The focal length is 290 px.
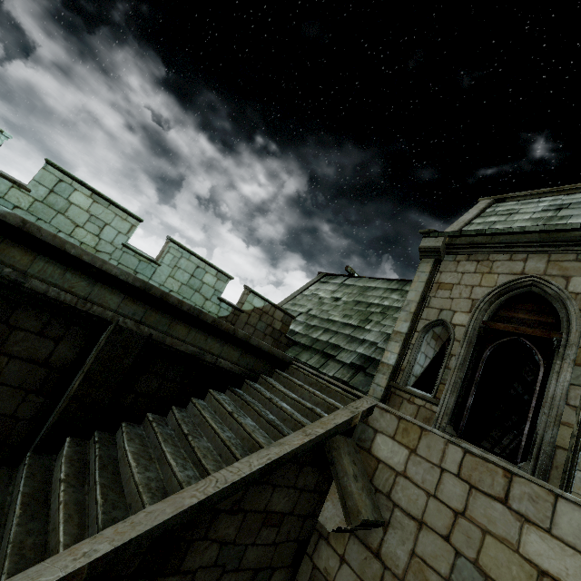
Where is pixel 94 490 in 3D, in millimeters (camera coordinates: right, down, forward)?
(-2411, 2467, 3580)

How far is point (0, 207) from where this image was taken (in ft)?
12.2

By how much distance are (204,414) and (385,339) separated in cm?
690

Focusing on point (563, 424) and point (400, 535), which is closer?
point (400, 535)

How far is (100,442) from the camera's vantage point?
441 centimetres

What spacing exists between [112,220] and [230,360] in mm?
5131

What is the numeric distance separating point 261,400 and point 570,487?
198 inches

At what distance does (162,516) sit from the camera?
118 inches

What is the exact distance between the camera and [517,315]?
627 centimetres

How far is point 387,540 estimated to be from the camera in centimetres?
386

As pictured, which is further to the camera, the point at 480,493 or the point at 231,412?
the point at 231,412

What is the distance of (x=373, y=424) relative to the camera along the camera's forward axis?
4738mm

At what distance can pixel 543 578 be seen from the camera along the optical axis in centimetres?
284

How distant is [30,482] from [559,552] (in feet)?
19.8

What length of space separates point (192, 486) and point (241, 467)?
0.58 meters

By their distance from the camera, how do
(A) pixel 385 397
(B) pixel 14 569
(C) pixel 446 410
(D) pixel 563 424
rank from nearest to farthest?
(B) pixel 14 569 → (D) pixel 563 424 → (C) pixel 446 410 → (A) pixel 385 397

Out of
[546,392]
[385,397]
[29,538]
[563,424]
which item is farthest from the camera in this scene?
[385,397]

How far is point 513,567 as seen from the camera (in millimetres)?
3000

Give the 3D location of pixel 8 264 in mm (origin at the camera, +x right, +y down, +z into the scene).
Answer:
(-3815, -350, 3932)

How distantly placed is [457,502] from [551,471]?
2483 mm

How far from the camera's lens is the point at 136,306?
490 centimetres

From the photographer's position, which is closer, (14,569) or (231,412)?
(14,569)

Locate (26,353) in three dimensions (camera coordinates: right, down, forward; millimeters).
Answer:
(-3904, 934, 4301)
